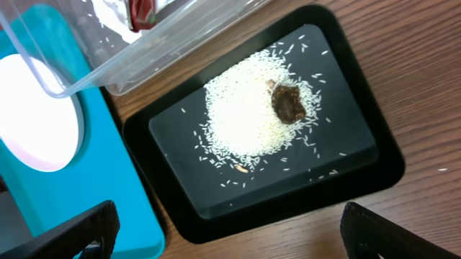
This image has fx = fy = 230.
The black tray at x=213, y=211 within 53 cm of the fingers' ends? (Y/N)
Y
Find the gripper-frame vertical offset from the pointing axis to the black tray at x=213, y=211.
17.4 cm down
